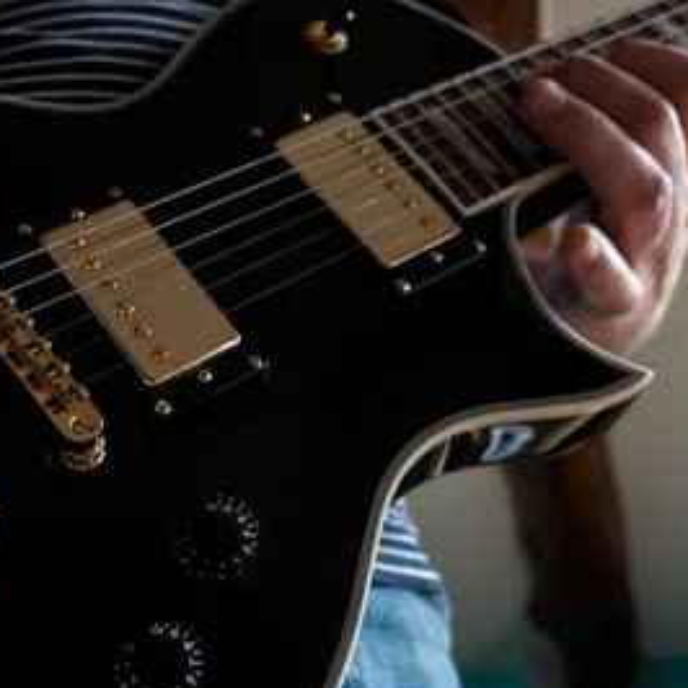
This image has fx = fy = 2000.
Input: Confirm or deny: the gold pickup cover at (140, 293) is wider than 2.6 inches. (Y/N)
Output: N
